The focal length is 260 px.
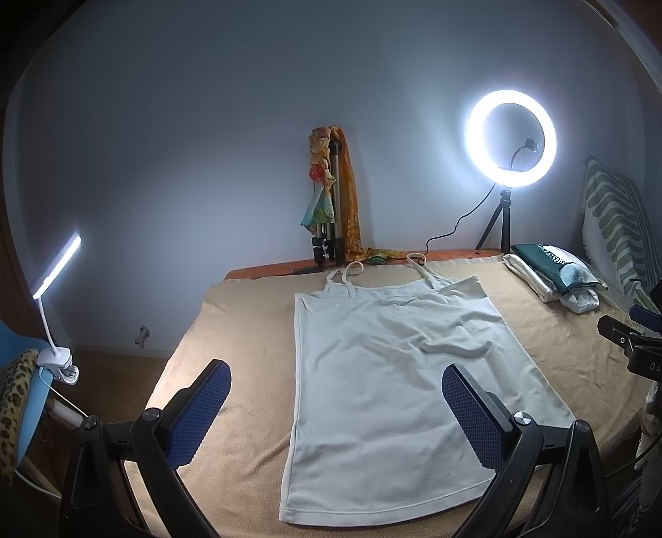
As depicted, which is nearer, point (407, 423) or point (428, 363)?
point (407, 423)

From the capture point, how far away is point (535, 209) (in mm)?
629

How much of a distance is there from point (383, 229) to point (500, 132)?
0.44 m

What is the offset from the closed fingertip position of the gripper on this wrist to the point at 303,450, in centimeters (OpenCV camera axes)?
(-3.4, 14.1, 10.0)

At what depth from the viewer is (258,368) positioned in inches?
13.67

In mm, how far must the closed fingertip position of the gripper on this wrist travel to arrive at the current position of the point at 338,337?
264

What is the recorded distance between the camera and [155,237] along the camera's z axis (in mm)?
605

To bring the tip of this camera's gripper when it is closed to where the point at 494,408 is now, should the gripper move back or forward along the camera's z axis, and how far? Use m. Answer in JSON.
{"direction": "back", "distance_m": 0.062}

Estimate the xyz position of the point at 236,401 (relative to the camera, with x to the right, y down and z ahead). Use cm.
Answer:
(-13.2, 15.4, 29.5)

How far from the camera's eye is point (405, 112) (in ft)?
1.62

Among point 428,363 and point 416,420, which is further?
point 428,363

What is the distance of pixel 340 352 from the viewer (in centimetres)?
36.4

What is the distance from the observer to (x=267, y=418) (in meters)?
0.27

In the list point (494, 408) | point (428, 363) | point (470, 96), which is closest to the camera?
point (494, 408)

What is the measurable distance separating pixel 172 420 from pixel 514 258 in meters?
0.69

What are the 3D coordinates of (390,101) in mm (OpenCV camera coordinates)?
(133, -442, 480)

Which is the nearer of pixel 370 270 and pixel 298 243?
pixel 370 270

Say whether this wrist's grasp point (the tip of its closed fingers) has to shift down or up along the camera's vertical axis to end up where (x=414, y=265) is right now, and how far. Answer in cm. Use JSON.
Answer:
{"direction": "up", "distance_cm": 8.4}

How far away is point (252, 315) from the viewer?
0.46 m

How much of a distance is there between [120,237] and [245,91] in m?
0.59

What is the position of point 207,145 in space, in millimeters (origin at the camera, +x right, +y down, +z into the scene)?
(-319, -351, 504)

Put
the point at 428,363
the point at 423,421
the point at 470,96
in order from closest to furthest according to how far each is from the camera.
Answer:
1. the point at 423,421
2. the point at 428,363
3. the point at 470,96

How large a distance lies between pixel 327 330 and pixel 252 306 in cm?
17.7

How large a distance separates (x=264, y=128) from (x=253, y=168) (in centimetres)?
10.2

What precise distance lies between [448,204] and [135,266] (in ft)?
3.21

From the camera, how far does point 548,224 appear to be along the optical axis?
25.84 inches

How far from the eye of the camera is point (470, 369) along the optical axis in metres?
0.30
